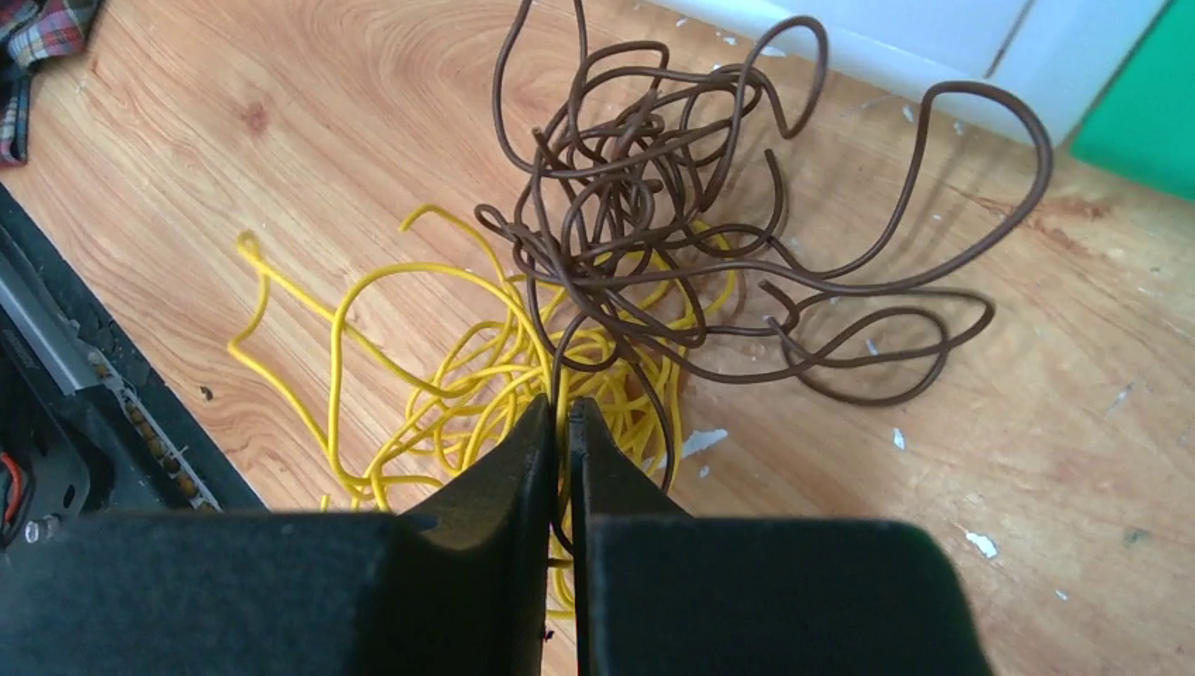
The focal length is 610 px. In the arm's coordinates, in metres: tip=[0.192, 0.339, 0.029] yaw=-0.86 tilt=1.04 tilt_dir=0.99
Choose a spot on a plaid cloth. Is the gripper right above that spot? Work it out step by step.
Plaid cloth: pixel (59, 41)
Going straight down, the gripper lands at: (600, 412)
Gap right in the image ≈ -0.277 m
Gap up in the image ≈ 0.174 m
Image right, in the arm's axes = (cos(yaw), sin(yaw)) = (cos(-0.86), sin(-0.86)) = (0.652, -0.758)
Image up, in the arm's axes = (-sin(yaw), cos(yaw)) = (0.758, 0.652)
Move = gap right × image right + gap up × image up = -0.277 × (0.652, -0.758) + 0.174 × (0.758, 0.652) = (-0.049, 0.323) m
New position = tip + move = (0.192, 0.339) + (-0.049, 0.323) = (0.143, 0.662) m
Length of the move = √((-0.049)² + 0.323²) = 0.327 m
Lined up (within 0.02 m)? 0.327 ≥ 0.02, so no
